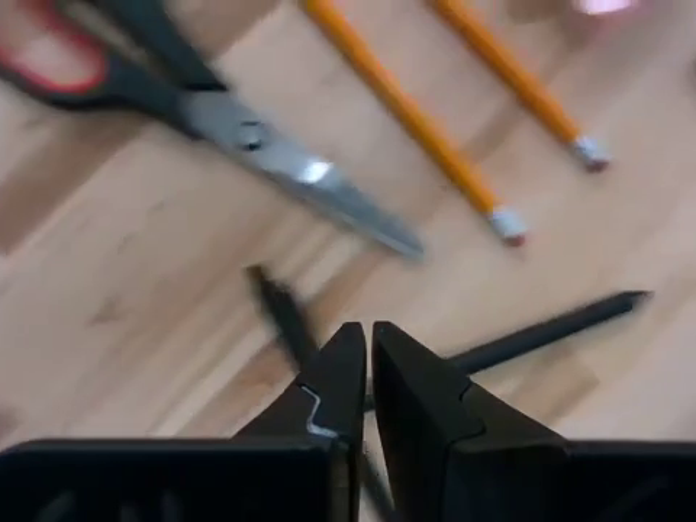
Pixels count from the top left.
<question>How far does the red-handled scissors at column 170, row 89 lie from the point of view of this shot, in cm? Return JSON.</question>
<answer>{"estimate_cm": 15.8}</answer>
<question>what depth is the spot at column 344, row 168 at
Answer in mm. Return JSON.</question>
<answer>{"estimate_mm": 179}</answer>
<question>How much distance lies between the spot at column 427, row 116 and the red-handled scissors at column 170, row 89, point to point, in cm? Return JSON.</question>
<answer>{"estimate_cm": 9.5}</answer>
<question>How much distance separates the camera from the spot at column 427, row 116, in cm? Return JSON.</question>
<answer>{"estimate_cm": 18.5}</answer>
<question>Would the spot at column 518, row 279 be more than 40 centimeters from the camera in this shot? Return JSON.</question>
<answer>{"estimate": false}</answer>
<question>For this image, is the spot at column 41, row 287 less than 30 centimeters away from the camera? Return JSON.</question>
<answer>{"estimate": true}</answer>
